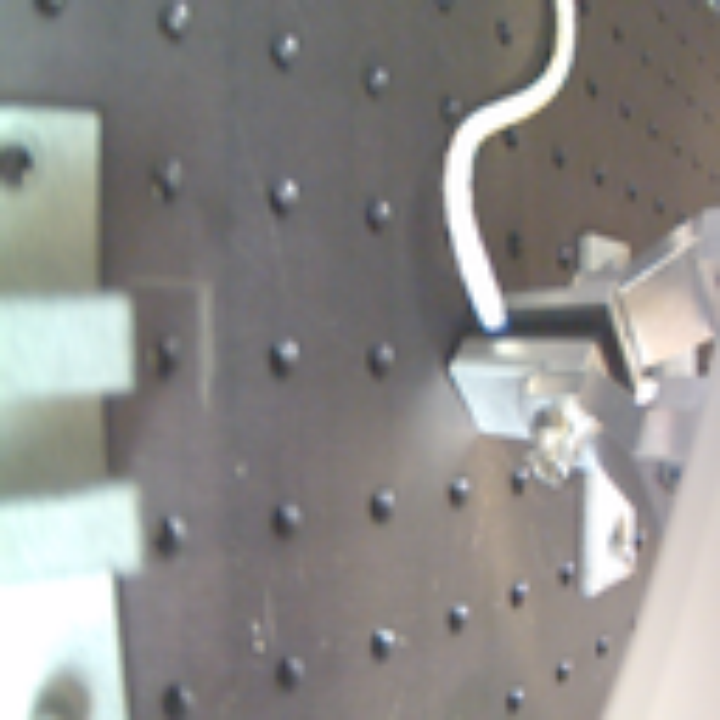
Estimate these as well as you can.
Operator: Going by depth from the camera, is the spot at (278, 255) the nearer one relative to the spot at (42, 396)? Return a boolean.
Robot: false
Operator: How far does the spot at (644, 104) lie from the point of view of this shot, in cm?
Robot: about 22.0 centimeters
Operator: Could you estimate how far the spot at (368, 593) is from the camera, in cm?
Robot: about 13.0 centimeters
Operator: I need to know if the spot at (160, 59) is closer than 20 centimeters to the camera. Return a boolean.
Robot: true
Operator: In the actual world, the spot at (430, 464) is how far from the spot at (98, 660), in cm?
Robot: about 8.3 centimeters
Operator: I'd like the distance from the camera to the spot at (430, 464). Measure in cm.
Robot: about 14.1 centimeters
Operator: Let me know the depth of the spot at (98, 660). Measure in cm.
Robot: about 9.3 centimeters
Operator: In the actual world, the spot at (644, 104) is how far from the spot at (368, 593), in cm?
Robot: about 19.1 centimeters
